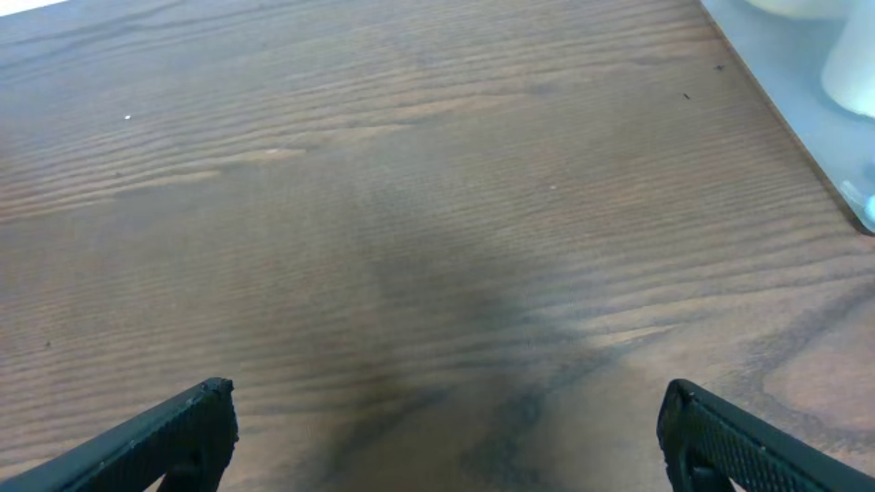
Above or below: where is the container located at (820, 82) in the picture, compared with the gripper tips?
above

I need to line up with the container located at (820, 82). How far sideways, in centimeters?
24.0cm to the right

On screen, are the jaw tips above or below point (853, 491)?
above

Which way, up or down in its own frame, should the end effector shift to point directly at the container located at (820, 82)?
up

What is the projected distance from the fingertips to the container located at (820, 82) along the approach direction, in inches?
8.9in

